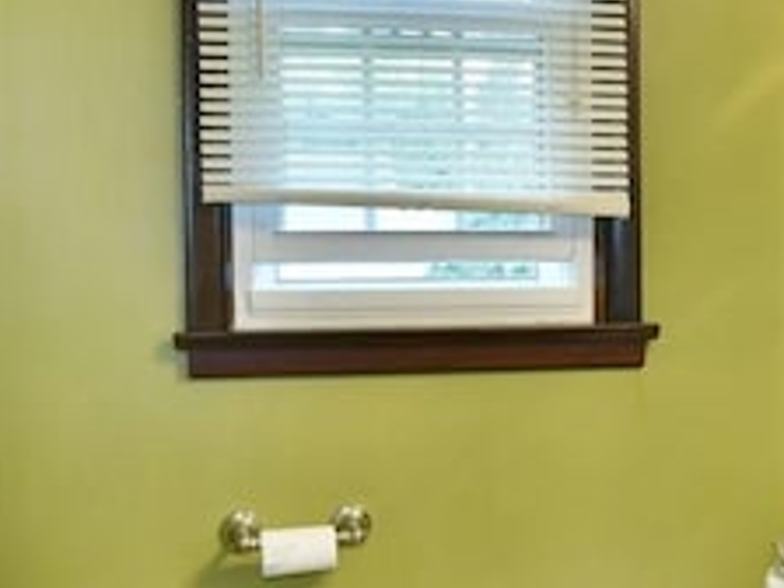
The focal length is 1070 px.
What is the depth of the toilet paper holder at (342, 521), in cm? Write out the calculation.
Opposite edges: (217, 534), (373, 525)
Actual size: about 27.9 cm
Apparent size = sqrt((373 - 217)^2 + (534 - 525)^2) = 156 px
Depth = focal length * actual size / apparent size = 1070 * 27.9 / 156 = 191.4 cm
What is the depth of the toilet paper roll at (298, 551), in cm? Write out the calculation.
Opposite edges: (258, 554), (339, 548)
Actual size: about 14.3 cm
Apparent size = sqrt((339 - 258)^2 + (554 - 548)^2) = 81 px
Depth = focal length * actual size / apparent size = 1070 * 14.3 / 81 = 188.9 cm
